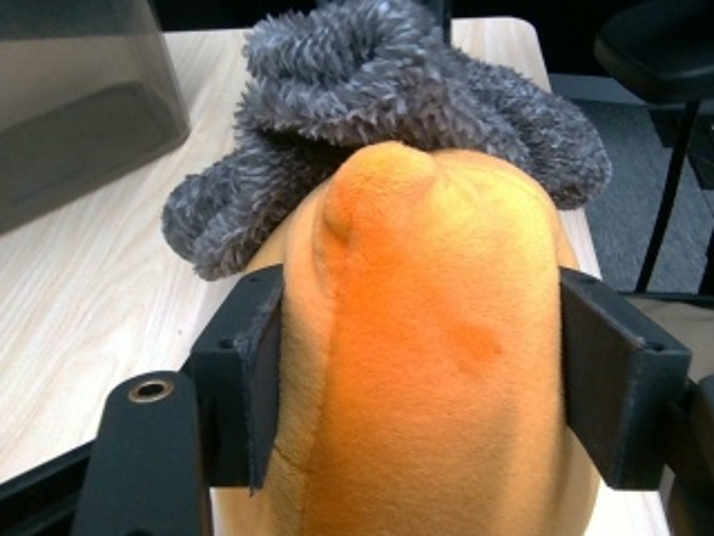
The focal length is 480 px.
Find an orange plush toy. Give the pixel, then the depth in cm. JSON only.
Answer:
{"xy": [436, 369], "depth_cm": 7.9}

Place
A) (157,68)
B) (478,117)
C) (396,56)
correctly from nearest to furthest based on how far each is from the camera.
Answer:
(396,56), (478,117), (157,68)

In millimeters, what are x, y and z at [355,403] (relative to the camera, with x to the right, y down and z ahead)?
(0, 22, 78)

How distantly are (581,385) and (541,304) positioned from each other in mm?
15

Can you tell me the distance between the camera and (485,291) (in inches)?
3.24

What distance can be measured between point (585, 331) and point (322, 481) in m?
0.050

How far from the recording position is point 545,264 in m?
0.087

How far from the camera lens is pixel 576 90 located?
4.164 feet

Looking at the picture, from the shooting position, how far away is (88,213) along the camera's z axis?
0.298 metres

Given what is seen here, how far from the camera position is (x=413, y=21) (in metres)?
0.114

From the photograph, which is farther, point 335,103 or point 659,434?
point 335,103

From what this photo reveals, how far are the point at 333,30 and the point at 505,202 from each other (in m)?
0.065

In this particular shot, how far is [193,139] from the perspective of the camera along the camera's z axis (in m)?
0.337

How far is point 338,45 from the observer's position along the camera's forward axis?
11.9 cm

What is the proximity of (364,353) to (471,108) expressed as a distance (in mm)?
85

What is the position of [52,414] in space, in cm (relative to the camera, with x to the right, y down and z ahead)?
(-13.4, 6.4, 21.5)

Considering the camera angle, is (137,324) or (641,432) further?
(137,324)

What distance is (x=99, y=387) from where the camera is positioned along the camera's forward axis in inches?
8.68

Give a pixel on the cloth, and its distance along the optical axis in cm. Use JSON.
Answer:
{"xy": [402, 123], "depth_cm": 11.8}
